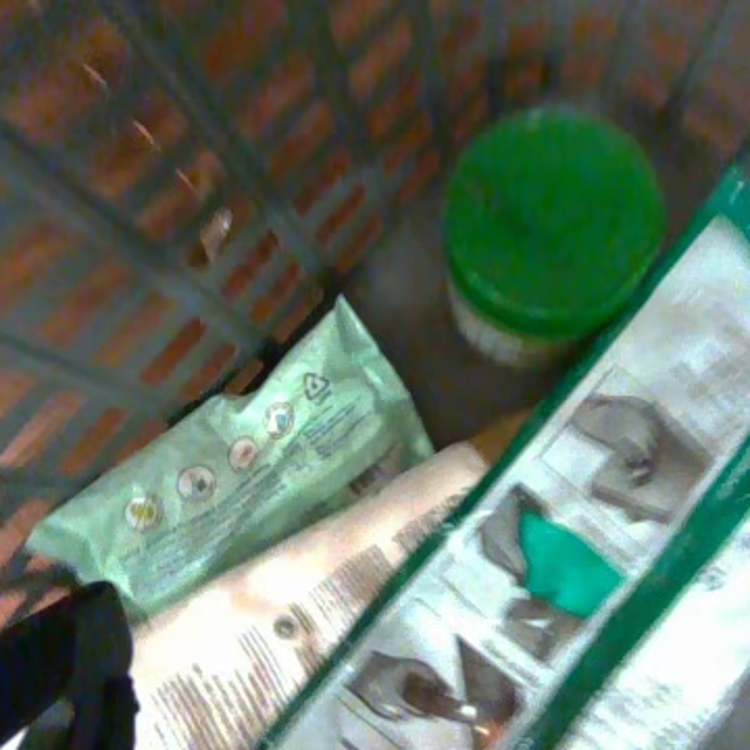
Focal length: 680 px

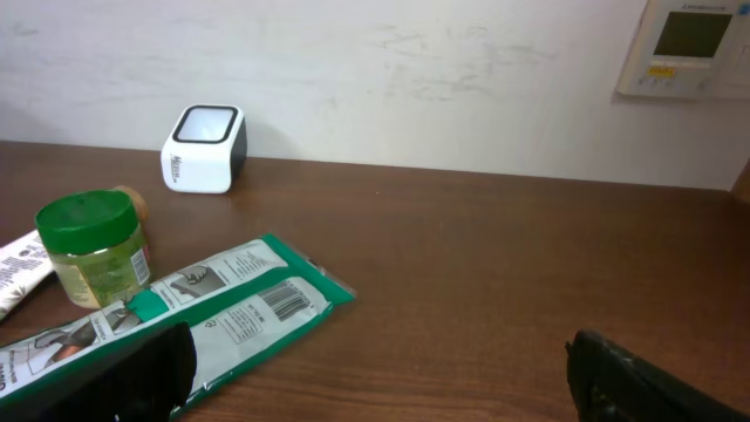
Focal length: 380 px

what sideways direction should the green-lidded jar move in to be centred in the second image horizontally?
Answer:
right
